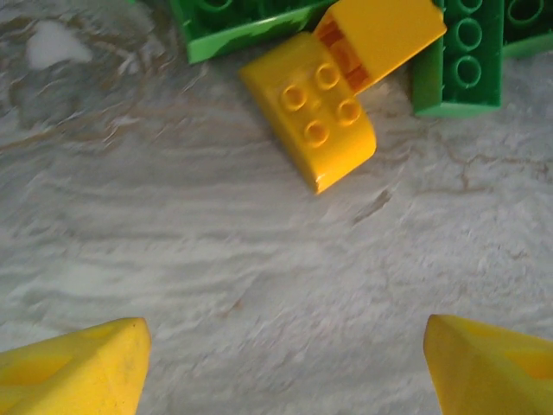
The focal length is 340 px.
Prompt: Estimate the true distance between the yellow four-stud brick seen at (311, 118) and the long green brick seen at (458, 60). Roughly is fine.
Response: Best guess: 0.07 metres.

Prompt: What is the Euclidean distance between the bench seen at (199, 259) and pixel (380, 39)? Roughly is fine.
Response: About 0.11 metres.

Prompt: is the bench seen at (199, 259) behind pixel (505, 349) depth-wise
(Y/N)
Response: Y.

